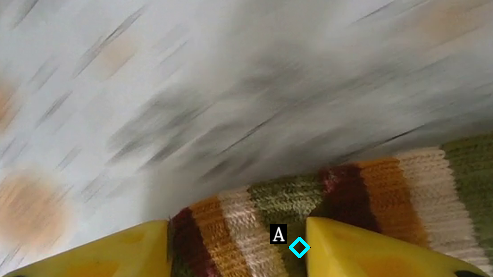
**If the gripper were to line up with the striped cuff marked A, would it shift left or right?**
Right.

